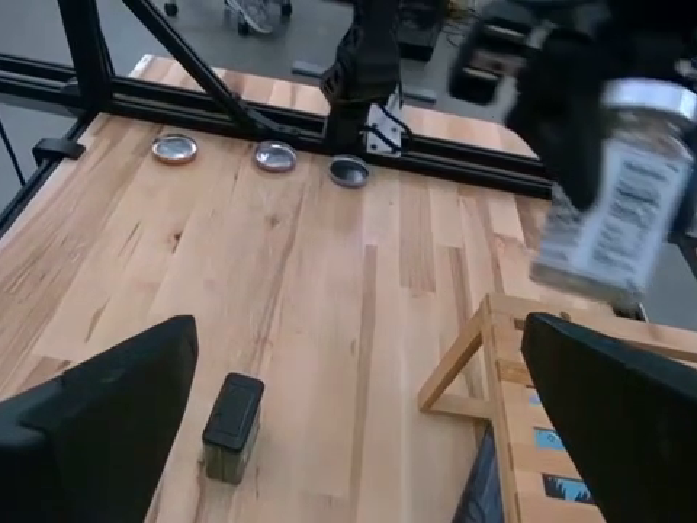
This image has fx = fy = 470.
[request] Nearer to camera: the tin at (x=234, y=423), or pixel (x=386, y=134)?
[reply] tin at (x=234, y=423)
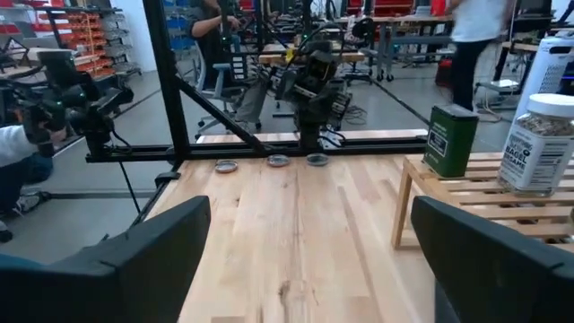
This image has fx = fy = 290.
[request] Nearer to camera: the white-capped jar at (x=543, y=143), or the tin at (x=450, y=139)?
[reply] white-capped jar
